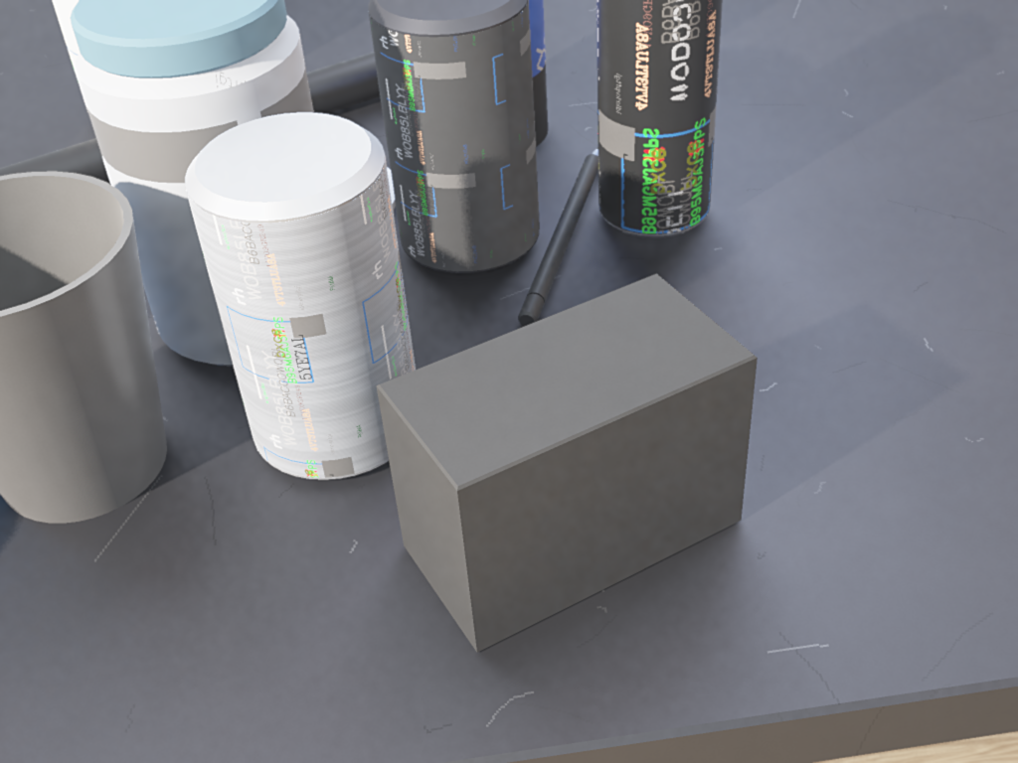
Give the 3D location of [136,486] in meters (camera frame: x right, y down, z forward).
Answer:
(-0.139, 0.039, 0.447)

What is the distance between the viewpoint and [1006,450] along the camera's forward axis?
0.44 meters

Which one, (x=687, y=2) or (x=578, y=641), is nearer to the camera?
(x=578, y=641)

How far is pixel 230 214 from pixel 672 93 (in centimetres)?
21.8

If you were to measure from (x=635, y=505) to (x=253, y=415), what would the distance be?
0.488 ft

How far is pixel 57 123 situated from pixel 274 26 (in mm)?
305

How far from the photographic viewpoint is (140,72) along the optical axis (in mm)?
416

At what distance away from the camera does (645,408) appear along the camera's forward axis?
359 mm

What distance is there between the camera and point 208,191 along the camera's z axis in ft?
1.24

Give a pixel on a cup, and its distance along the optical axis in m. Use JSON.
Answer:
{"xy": [74, 351], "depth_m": 0.389}

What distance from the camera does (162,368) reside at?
508 millimetres

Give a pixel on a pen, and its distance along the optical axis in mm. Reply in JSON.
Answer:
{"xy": [559, 241], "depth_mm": 548}

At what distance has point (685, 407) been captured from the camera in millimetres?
369

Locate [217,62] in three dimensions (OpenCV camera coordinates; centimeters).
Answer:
(-10.2, -11.2, 41.9)

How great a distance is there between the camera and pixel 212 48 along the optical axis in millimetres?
415

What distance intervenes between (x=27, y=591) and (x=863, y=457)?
30.4 centimetres

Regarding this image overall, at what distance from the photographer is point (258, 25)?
0.42m

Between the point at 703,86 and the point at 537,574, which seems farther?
the point at 703,86

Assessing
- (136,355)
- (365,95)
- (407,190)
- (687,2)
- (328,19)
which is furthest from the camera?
(328,19)
